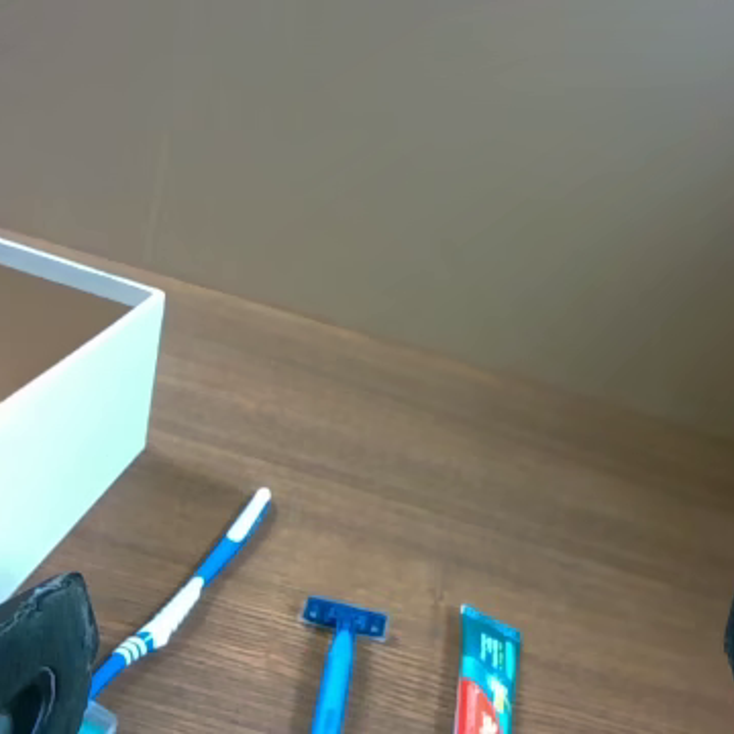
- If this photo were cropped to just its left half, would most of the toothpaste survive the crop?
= no
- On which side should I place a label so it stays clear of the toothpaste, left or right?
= left
